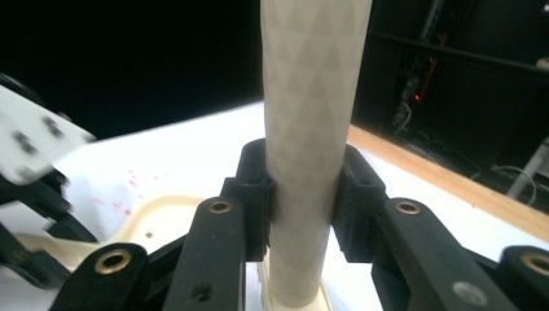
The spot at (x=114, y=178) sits 0.335 m from the camera.
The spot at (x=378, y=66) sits 1.328 m from the camera.
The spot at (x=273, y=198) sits 0.090 m from the camera.
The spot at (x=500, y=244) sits 0.296 m from the camera.
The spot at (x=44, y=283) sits 0.199 m from the camera.
